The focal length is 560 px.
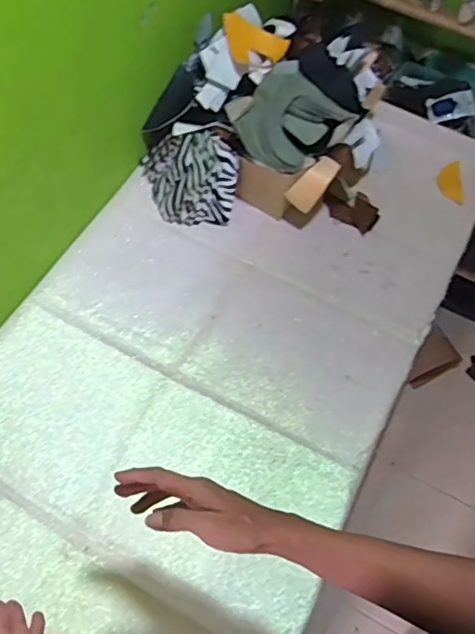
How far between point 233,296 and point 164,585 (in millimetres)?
472

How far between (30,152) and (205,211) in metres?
0.349

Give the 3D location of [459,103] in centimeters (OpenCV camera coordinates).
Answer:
(48.8, -47.0, 133.1)

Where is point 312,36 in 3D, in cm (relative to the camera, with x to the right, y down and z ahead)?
(13.1, -49.9, 105.8)

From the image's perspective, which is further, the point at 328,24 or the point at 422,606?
the point at 328,24

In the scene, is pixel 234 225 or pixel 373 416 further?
pixel 234 225

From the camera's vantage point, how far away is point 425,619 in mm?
472

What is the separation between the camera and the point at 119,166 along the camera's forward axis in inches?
39.18

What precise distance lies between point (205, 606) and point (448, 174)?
0.895m

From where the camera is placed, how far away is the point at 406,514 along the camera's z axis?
1.598 metres

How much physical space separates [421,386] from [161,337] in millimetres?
1088

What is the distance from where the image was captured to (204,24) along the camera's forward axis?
1.053 m

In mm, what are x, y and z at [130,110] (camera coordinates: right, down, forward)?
(-185, -349, 970)

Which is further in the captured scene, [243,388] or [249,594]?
[243,388]

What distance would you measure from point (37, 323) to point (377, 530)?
115.7 centimetres

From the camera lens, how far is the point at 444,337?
5.930ft

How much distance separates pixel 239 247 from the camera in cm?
101.6

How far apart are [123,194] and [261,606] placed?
73.6 centimetres

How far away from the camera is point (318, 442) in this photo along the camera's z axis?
2.788ft

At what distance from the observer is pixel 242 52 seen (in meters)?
1.024

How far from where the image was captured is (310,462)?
0.834m

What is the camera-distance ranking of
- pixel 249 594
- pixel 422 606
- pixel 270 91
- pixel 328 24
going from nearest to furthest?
pixel 422 606 → pixel 249 594 → pixel 270 91 → pixel 328 24

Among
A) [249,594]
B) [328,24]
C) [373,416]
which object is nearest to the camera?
[249,594]
